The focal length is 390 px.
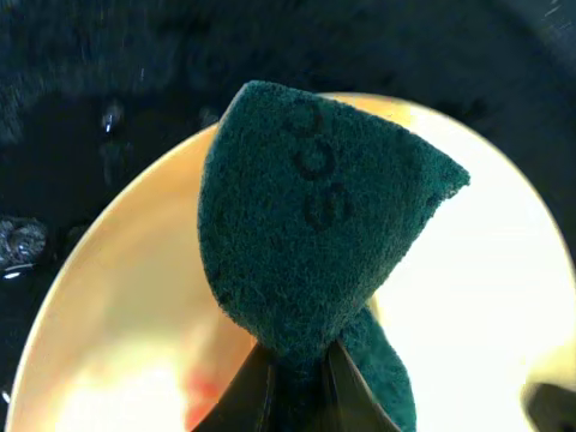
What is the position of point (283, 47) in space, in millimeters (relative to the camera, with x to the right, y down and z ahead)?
(-1, -55, 128)

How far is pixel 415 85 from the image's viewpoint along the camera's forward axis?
14.4cm

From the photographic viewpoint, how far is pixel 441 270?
5.81 inches

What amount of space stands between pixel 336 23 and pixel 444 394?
0.14 m

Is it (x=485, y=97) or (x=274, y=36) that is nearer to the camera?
(x=274, y=36)

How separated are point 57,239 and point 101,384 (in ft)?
0.14

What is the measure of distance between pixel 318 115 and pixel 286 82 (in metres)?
0.05

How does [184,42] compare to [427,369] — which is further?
[427,369]

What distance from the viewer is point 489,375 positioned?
0.500 feet

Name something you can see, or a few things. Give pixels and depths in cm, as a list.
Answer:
- plate (487, 313): 15.0 cm
- sponge (319, 216): 8.0 cm

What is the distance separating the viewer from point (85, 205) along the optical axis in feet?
0.36

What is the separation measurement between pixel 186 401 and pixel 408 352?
82mm

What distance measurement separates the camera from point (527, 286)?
0.15 m

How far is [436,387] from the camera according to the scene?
149 mm

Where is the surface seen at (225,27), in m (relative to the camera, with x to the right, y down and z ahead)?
(-0.020, -0.059, 0.121)

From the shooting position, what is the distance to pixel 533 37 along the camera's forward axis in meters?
0.16

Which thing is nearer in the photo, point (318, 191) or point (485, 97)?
point (318, 191)

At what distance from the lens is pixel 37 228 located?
0.10 metres
